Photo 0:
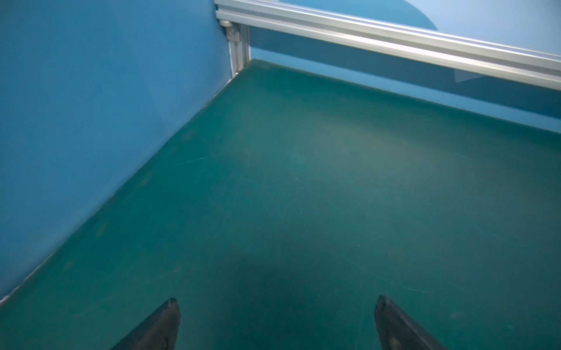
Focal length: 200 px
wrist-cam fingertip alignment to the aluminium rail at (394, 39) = Right: 18.1cm and up: 14.3cm.
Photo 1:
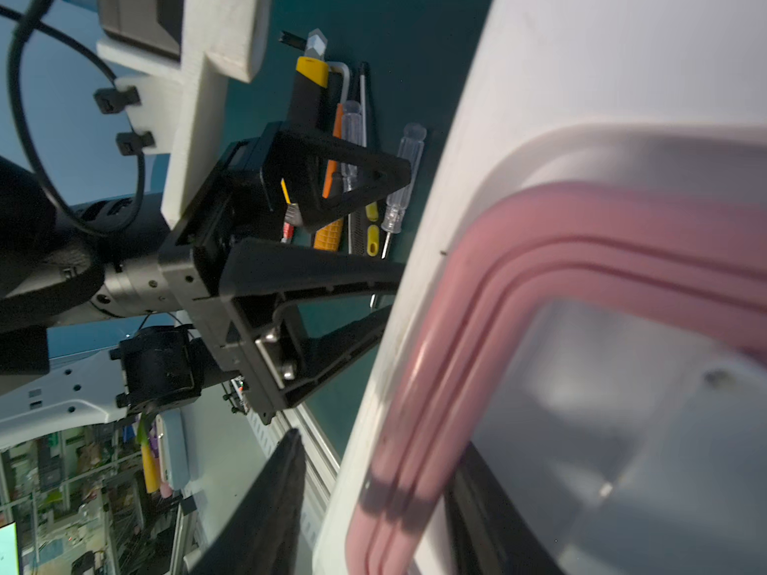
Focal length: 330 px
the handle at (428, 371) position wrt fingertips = Right: 1.5cm, up: 3.4cm and back: 0.6cm.
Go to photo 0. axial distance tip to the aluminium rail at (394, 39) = 29.1cm.
